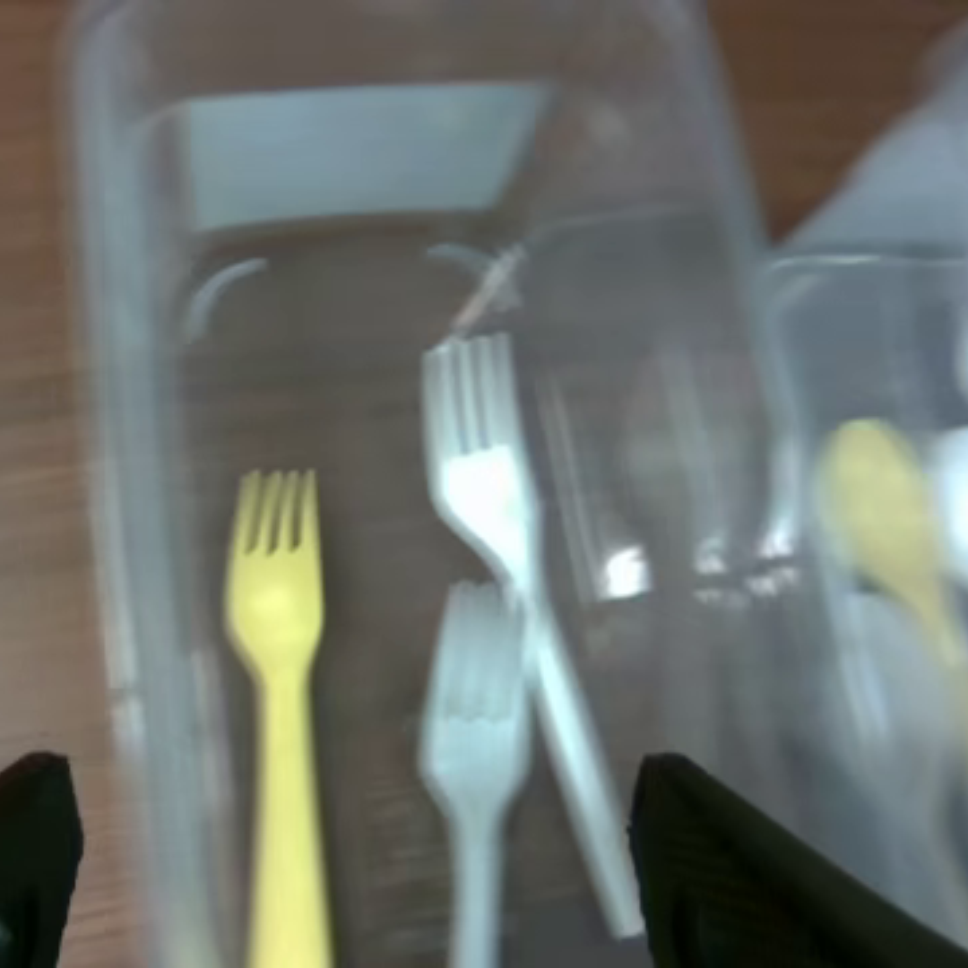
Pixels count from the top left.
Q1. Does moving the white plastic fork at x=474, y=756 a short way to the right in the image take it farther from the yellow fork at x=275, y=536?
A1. yes

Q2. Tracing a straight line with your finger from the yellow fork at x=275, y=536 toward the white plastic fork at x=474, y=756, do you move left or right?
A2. right

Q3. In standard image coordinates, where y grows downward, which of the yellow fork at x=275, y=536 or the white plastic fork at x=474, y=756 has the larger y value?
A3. the white plastic fork

